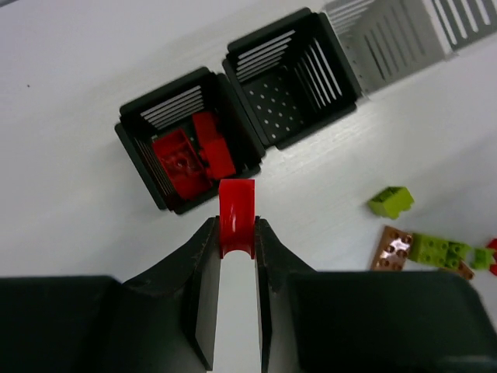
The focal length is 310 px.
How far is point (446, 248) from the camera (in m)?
0.328
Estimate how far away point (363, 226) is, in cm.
33.9
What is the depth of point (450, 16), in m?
0.303
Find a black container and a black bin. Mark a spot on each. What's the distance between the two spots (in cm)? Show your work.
Black container: pixel (165, 110), depth ≈ 24.4 cm
Black bin: pixel (289, 71), depth ≈ 32.4 cm
Offset in the image plane ≈ 12.6 cm
Depth offset = 32.4 - 24.4 = 8.0 cm
Straight-line distance = √(offset in the image plane² + depth offset²) = √(12.6² + 8.0²) = 14.9 cm
